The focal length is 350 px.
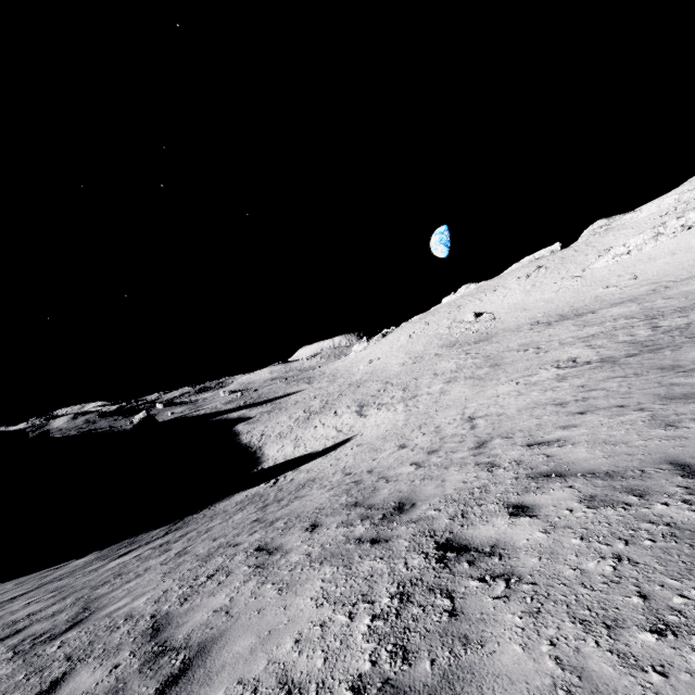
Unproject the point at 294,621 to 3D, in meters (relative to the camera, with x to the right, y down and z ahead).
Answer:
(-0.55, 2.85, 3.61)

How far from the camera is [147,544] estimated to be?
13.5 meters

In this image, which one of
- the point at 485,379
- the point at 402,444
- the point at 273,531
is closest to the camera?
the point at 273,531

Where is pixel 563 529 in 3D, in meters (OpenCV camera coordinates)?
(2.22, 1.87, 3.58)

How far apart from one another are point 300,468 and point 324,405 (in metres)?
21.9

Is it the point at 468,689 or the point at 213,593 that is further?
the point at 213,593

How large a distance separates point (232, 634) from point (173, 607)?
6.78 feet

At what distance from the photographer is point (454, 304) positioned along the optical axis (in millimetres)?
70000

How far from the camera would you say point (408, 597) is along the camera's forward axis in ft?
10.9

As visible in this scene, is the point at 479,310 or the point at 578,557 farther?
the point at 479,310

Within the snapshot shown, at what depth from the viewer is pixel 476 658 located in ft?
7.73

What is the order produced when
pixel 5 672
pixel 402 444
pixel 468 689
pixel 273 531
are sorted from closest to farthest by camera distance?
pixel 468 689 → pixel 5 672 → pixel 273 531 → pixel 402 444

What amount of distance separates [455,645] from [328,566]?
2.57 m

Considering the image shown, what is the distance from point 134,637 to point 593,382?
13280 mm

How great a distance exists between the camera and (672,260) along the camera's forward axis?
3750 centimetres

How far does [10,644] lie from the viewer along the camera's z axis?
19.5ft

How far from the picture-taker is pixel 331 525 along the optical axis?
673cm

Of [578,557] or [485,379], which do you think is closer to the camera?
[578,557]

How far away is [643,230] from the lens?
159 feet

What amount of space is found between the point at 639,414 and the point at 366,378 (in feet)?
158

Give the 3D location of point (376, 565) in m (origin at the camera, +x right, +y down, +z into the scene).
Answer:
(0.35, 2.68, 4.28)

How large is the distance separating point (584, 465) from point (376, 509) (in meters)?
3.66

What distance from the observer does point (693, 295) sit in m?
23.7
